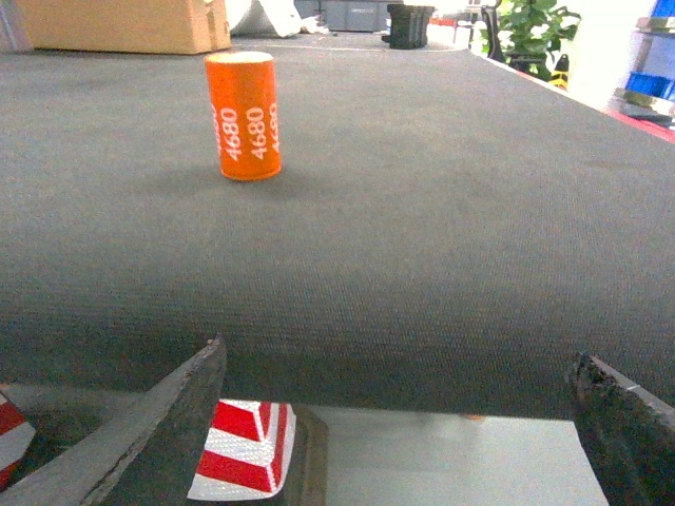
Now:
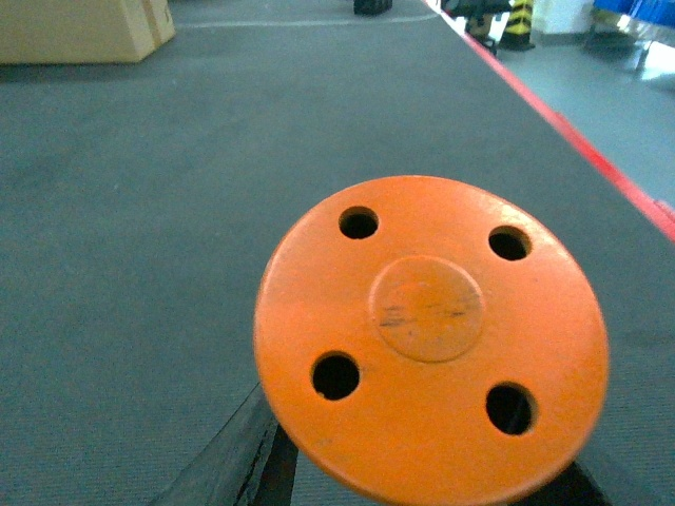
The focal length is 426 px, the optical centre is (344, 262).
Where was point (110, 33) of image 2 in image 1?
[174, 28]
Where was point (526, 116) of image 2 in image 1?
[527, 88]
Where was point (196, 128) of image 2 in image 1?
hidden
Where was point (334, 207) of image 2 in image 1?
moved
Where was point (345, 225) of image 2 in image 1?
moved
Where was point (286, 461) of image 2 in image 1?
on the gripper
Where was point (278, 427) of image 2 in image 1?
on the gripper
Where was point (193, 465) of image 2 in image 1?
on the gripper
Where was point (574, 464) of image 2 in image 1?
on the gripper
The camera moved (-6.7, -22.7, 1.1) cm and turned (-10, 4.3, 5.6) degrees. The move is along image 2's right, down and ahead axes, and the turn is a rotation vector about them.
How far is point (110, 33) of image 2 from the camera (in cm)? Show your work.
Match in image 1: (174, 28)
Lens distortion: small
Corrected for the turn = (174, 28) rotated by (10, -4.3, -5.6) degrees = (82, -69)
Disparity in y = -69 - 33 = -102 px
Pixels from centre = -69 - 262 = -331 px
Depth = (focal length * move down - pixels from centre * move ahead) / disparity = (426 * (-22.7) - (-331) * 1.1) / (-102) = (-9670.2 - (-364.1)) / (-102) = -9306.1 / (-102) = 91.2 cm
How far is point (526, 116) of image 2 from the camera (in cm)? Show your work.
Match in image 1: (527, 88)
Lens distortion: small
Corrected for the turn = (527, 88) rotated by (10, -4.3, -5.6) degrees = (483, -17)
Disparity in y = -17 - 116 = -133 px
Pixels from centre = -17 - 262 = -279 px
Depth = (focal length * move down - pixels from centre * move ahead) / disparity = (426 * (-22.7) - (-279) * 1.1) / (-133) = (-9670.2 - (-306.9)) / (-133) = -9363.3 / (-133) = 70.4 cm
